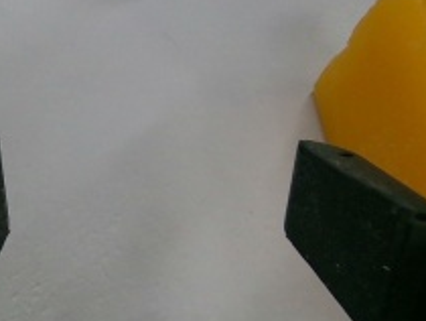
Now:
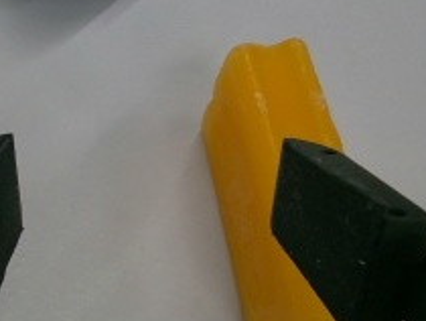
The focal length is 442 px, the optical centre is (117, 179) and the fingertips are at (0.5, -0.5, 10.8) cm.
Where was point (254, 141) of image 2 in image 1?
[422, 83]
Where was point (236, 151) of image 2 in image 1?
[385, 101]
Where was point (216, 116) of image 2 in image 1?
[349, 67]
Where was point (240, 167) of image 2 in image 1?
[391, 119]
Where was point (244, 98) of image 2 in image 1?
[412, 34]
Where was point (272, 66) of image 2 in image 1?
out of view
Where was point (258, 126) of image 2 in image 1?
out of view
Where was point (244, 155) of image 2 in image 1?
[402, 103]
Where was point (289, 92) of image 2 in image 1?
out of view
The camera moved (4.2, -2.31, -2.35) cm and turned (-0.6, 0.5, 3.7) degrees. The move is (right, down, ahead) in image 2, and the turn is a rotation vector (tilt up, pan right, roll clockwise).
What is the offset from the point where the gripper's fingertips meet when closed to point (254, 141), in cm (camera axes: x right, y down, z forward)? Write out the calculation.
In image 1: (422, 83)
Lens distortion: small
Without the rotation = (422, 83) rotated by (0.6, -0.5, -3.7) degrees = (410, 59)
Parallax in x = 410 - 254 = 156 px
Pixels from centre = 410 - 117 = 293 px
Depth = (focal length · move right - pixels from centre · move ahead) / parallax = (442 · 4.2 - 293 · (-2.35)) / 156 = (1856.4 - (-688.55)) / 156 = 2544.95 / 156 = 16.3 cm
Right of the camera = (x - centre x) · depth / focal length = (254 - 117) · 16.3 / 442 = 5.1 cm
Down from the camera = (y - centre y) · depth / focal length = (141 - 179) · 16.3 / 442 = -1.4 cm
From the fingertips = (right, down, depth) - fingertips = (5.1, -1.4, 16.3) - (0.5, -0.5, 10.8) = (4.6, -0.9, 5.5) cm
Between the fingers? no
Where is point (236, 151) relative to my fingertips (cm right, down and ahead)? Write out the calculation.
In image 1: (385, 101)
Lens distortion: small
Without the rotation = (385, 101) rotated by (0.6, -0.5, -3.7) degrees = (375, 80)
Parallax in x = 375 - 236 = 139 px
Pixels from centre = 375 - 117 = 258 px
Depth = (focal length · move right - pixels from centre · move ahead) / parallax = (442 · 4.2 - 258 · (-2.35)) / 139 = (1856.4 - (-606.3)) / 139 = 2462.7 / 139 = 17.7 cm
Right of the camera = (x - centre x) · depth / focal length = (236 - 117) · 17.7 / 442 = 4.8 cm
Down from the camera = (y - centre y) · depth / focal length = (151 - 179) · 17.7 / 442 = -1.1 cm
From the fingertips = (right, down, depth) - fingertips = (4.8, -1.1, 17.7) - (0.5, -0.5, 10.8) = (4.3, -0.6, 6.9) cm
Between the fingers? no
